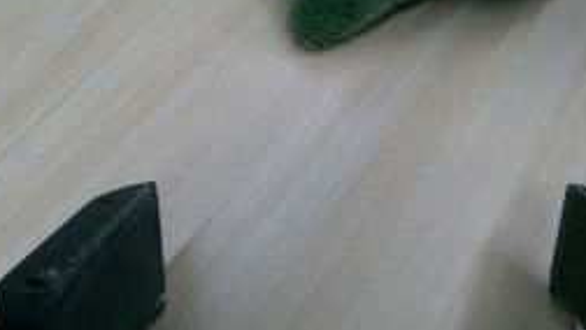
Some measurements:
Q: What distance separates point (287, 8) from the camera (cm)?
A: 14.3
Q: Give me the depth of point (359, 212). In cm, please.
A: 11.1
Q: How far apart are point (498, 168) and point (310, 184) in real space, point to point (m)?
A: 0.044
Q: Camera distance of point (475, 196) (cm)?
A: 11.2
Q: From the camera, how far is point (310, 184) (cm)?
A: 11.5
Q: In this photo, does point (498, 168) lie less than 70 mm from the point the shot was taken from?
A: no
